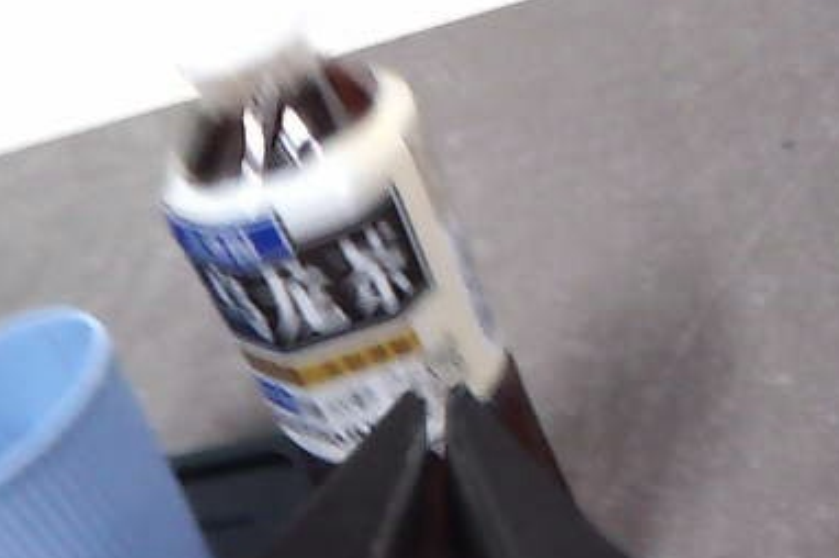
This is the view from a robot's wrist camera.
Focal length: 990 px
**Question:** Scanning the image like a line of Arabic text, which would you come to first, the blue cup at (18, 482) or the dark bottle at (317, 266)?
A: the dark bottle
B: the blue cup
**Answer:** A: the dark bottle

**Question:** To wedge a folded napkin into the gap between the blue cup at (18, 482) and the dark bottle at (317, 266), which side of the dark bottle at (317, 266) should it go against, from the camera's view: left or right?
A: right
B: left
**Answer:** B: left

